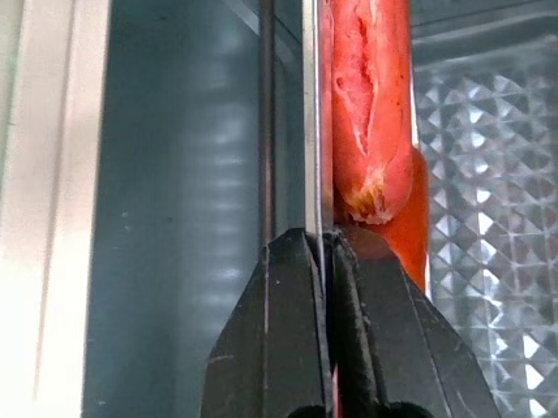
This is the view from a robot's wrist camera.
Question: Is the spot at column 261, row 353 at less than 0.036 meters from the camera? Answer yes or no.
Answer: no

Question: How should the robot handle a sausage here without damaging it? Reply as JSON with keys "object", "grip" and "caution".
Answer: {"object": "sausage", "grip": "light, even squeeze around the middle", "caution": "soft food, so avoid crushing or tearing the skin"}

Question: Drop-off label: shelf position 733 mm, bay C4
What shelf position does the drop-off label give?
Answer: 733 mm

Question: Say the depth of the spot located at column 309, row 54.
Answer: around 0.097 meters

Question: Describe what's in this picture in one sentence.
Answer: Black gripper fingers sit at a thin metal edge, with reddish sausages and a shiny dimpled surface to the right and a smooth dark grey-green surface to the left.

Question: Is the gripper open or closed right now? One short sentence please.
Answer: The gripper looks closed, with its fingers nearly together.

